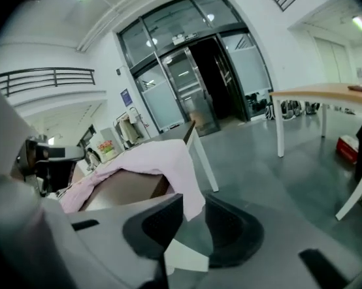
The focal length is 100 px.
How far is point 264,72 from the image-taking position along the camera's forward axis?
170.1 cm

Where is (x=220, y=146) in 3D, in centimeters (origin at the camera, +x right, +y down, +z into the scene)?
(75.2, 2.3, 178.4)

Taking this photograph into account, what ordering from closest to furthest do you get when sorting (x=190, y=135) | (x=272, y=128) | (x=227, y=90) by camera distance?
(x=190, y=135) → (x=272, y=128) → (x=227, y=90)

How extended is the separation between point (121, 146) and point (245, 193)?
3.70 metres

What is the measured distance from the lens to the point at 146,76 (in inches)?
98.76

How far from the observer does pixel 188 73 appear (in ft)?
7.24

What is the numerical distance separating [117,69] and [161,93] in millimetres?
1516

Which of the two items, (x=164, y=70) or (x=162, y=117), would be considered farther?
(x=162, y=117)

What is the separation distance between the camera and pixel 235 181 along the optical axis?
2.927 ft

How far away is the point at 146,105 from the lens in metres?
2.79

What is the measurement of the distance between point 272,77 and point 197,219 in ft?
10.63

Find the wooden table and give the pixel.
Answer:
[334, 92]

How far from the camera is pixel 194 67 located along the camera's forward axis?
2100 mm

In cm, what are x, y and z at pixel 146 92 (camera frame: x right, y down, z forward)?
(-105.1, -151.5, 269.6)

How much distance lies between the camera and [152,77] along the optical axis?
2485mm

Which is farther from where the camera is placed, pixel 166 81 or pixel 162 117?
pixel 162 117

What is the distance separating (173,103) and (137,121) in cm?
113.7

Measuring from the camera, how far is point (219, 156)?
1492mm
